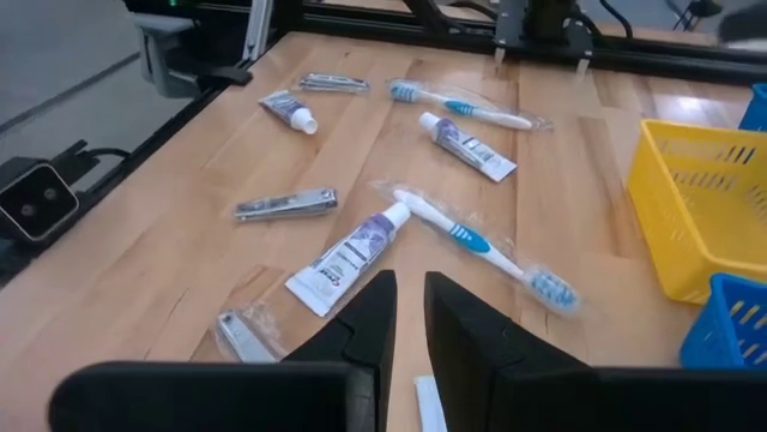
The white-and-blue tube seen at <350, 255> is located 6.3 inches from the end effector's fingertips.
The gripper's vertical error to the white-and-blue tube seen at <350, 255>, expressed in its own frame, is 2.4 inches down.
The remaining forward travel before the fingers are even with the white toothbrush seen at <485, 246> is 6.2 inches.
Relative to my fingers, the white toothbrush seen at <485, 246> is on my right.
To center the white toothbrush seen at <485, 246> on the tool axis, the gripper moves 2.6 inches right and 2.4 inches down.
